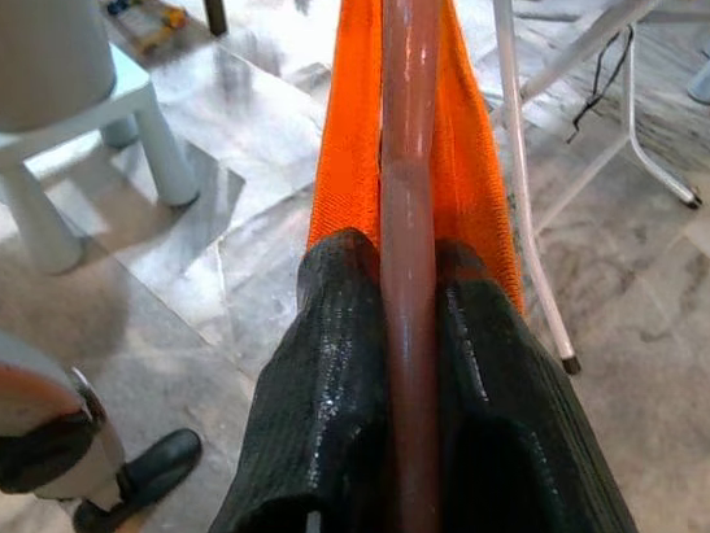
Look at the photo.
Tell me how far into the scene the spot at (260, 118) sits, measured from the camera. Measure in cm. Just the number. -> 126.8
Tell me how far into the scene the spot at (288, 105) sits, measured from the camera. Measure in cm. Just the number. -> 129.9
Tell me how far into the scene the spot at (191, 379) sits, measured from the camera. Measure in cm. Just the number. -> 88.2
